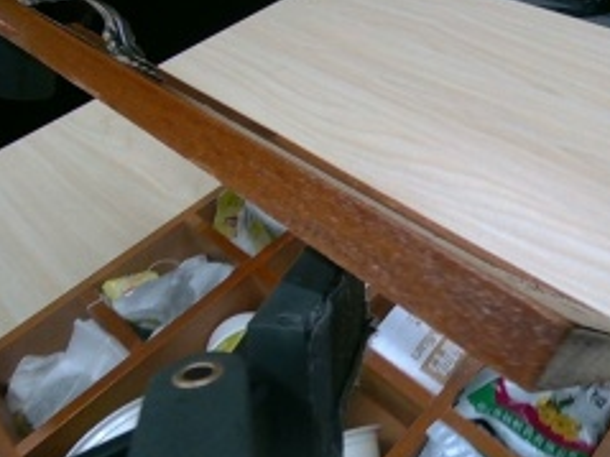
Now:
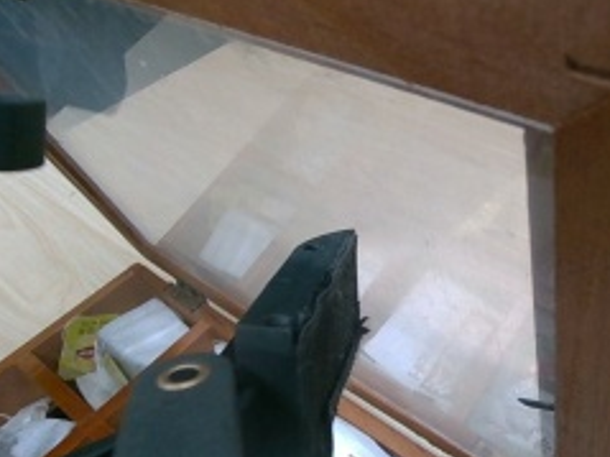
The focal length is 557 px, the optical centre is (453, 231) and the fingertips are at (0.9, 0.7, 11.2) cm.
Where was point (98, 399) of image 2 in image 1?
[251, 251]
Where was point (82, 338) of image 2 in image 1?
[229, 209]
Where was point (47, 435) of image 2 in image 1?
[214, 273]
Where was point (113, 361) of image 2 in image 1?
[260, 223]
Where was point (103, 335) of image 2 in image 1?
[248, 206]
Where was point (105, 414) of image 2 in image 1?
[259, 261]
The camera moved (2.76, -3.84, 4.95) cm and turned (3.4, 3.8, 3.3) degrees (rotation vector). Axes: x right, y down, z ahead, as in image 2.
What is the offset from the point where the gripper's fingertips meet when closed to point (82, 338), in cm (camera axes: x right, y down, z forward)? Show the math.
Match in image 1: (229, 209)
Lens distortion: small
Corrected for the turn = (229, 209) rotated by (-3.4, -3.8, -3.3) degrees = (185, 256)
Parallax in x = 185 − 82 = 103 px
Pixels from centre = 185 − 453 = -268 px
Depth = (focal length × move right − pixels from centre × move ahead) ÷ parallax = (557 × 2.76 − (-268) × 4.95) ÷ 103 = (1537.32 − (-1326.6)) ÷ 103 = 2863.92 ÷ 103 = 27.8 cm
Right of the camera ≈ -18.7 cm
Down from the camera ≈ 5.4 cm
From the fingertips = (right, down, depth) − fingertips = (-18.7, 5.4, 27.8) − (0.9, 0.7, 11.2) = (-19.6, 4.7, 16.6) cm
Between the fingers? no
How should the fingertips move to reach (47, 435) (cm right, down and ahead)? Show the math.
Match in image 1: (214, 273)
Lens distortion: small
Corrected for the turn = (214, 273) rotated by (-3.4, -3.8, -3.3) degrees = (171, 324)
Parallax in x = 171 − 47 = 124 px
Pixels from centre = 171 − 453 = -282 px
Depth = (focal length × move right − pixels from centre × move ahead) ÷ parallax = (557 × 2.76 − (-282) × 4.95) ÷ 124 = (1537.32 − (-1395.9)) ÷ 124 = 2933.22 ÷ 124 = 23.7 cm
Right of the camera ≈ -17.5 cm
Down from the camera ≈ 8.8 cm
From the fingertips = (right, down, depth) − fingertips = (-17.5, 8.8, 23.7) − (0.9, 0.7, 11.2) = (-18.4, 8.1, 12.5) cm
Between the fingers? no
